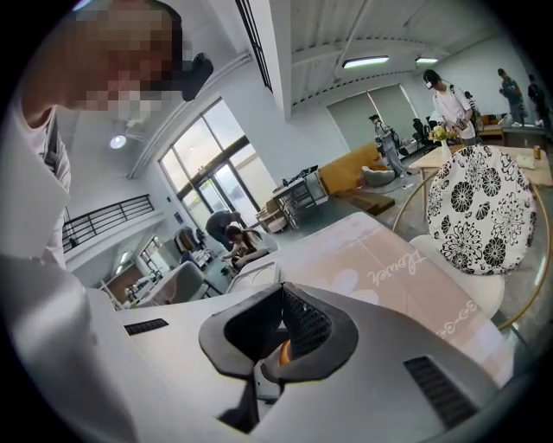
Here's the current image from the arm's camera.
How far does the point at [247, 137] lie from the point of view of this shot?
a) 1.0 meters
b) 0.5 meters
c) 3.1 meters
d) 1.7 meters
Answer:
c) 3.1 meters
what depth is the point at [168, 200] at
a) 7.0 meters
b) 13.0 meters
c) 3.7 meters
Answer:
c) 3.7 meters
What's the distance between the point at [270, 134] and the point at [354, 229]?
a) 1.9 meters
b) 6.7 meters
c) 1.0 meters
d) 3.6 meters
Answer:
d) 3.6 meters
Report the depth difference of the point at [270, 134] with respect to the point at [354, 229].
a) 1.5 meters
b) 0.5 meters
c) 0.8 meters
d) 2.7 meters
Answer:
d) 2.7 meters
What's the depth to the point at [283, 108]?
a) 2.2 meters
b) 3.4 meters
c) 1.0 meters
d) 1.5 meters
Answer:
a) 2.2 meters
